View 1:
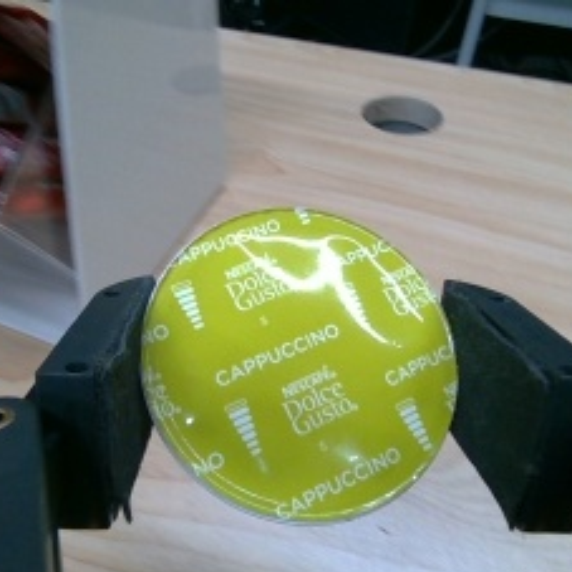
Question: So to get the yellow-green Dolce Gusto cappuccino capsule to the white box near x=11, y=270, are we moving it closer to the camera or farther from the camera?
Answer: farther

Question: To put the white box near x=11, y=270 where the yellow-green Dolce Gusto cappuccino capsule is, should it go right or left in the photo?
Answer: right

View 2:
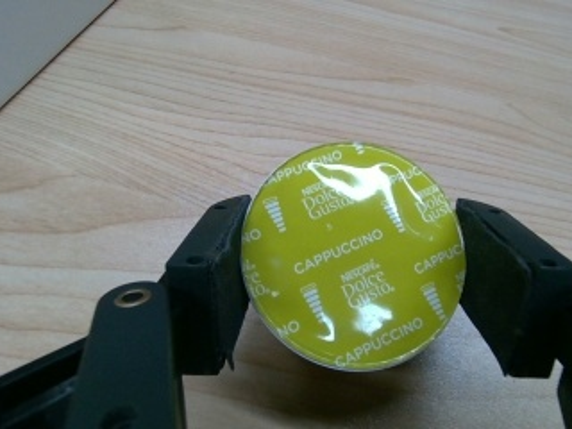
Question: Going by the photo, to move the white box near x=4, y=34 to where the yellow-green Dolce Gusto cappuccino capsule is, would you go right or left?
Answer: right

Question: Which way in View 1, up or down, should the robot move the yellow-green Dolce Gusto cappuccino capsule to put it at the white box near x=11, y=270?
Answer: up

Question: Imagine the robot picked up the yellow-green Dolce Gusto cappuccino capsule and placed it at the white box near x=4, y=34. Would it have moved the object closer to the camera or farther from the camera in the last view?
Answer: farther

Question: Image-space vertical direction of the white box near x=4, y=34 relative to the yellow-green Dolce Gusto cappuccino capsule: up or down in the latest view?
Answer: up

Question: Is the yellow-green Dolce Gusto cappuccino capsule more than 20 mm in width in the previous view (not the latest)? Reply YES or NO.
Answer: YES

